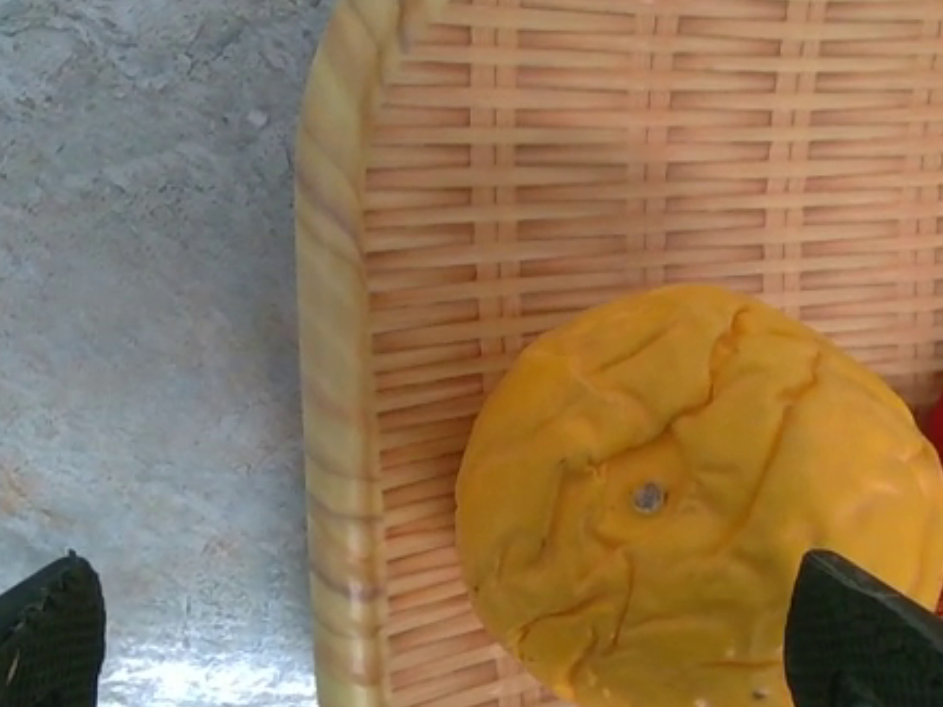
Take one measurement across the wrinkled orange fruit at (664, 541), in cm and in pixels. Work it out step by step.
True span ≈ 6.3 cm
Endpoints: (532, 673), (848, 358)
Apparent span = √((848 − 532)² + (673 − 358)²) = 446 px
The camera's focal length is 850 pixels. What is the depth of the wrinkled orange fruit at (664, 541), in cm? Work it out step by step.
Distance from the camera = focal length × true span ÷ apparent span = 850 × 6.3 ÷ 446 = 12.0 cm
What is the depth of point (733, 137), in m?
0.163
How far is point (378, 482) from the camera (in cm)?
13.9
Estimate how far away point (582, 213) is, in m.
0.155
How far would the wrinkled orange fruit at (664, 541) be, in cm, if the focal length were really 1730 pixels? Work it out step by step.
Distance from the camera = focal length × true span ÷ apparent span = 1730 × 6.3 ÷ 446 = 24.4 cm
